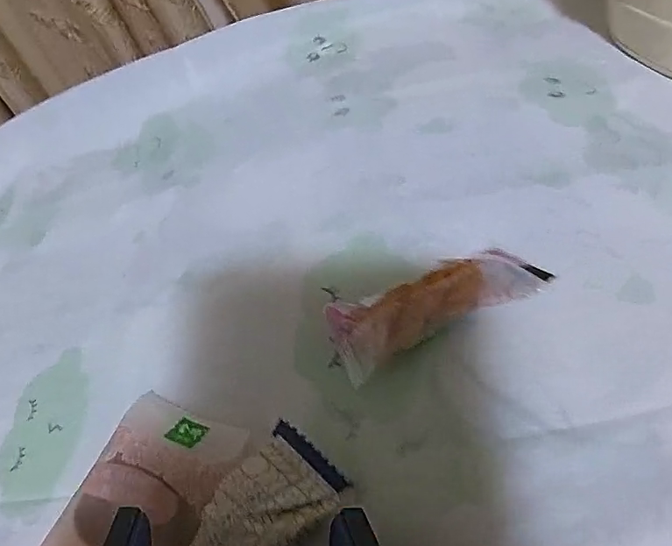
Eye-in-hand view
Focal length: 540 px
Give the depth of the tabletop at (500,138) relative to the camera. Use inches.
around 8.5 inches
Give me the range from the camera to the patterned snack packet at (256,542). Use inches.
around 4.5 inches
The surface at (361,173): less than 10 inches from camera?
yes
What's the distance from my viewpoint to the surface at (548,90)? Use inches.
around 9.2 inches
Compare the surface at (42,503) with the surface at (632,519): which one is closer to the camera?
the surface at (632,519)
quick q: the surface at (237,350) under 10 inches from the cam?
yes
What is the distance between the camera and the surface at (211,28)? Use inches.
around 28.9 inches
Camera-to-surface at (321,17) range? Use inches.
around 12.6 inches
